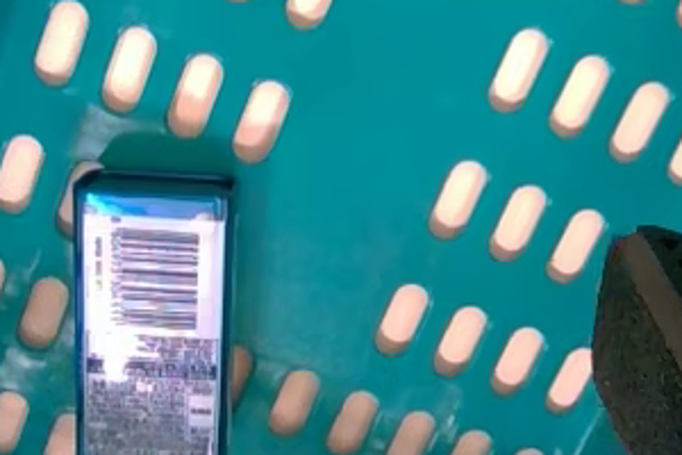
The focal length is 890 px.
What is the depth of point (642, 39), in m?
0.227
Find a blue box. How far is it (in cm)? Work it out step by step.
Location: (155, 326)
Opposite edges: (76, 324), (226, 324)
Size in the image = 226 − 76 = 150 px
True size ≈ 3.7 cm
Depth = focal length × true size ÷ size in the image = 890 × 3.7 ÷ 150 = 22.0 cm
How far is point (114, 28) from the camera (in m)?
0.222
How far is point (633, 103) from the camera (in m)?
0.232
